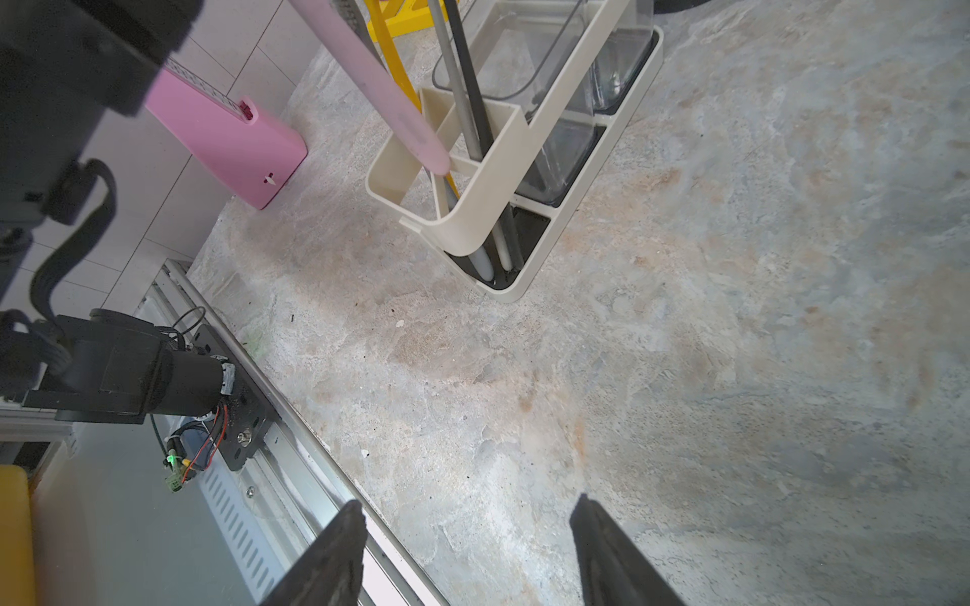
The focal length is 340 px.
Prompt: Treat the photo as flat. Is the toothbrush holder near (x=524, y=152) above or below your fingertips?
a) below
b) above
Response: b

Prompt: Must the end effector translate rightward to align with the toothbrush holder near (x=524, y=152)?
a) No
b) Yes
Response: b

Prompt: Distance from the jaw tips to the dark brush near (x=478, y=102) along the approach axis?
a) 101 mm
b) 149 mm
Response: b

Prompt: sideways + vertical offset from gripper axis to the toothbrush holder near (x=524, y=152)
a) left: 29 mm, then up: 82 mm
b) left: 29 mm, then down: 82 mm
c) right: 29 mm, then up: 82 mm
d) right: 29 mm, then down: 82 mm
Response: c

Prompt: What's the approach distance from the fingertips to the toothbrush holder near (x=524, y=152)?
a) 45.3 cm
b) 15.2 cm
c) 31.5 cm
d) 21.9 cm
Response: b

